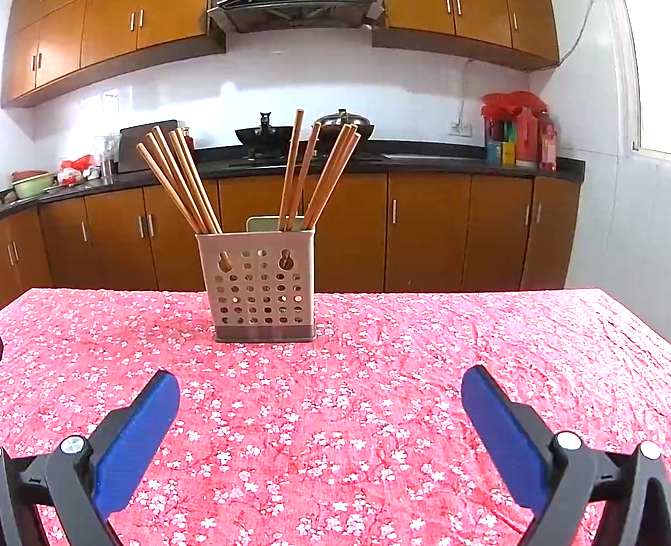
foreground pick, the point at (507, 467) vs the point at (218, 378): point at (507, 467)
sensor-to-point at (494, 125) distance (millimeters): 1801
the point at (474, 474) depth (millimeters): 222
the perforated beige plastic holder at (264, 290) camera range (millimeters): 385
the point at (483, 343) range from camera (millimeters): 405
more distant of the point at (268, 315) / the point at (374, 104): point at (374, 104)
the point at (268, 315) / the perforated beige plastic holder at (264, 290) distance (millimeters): 34
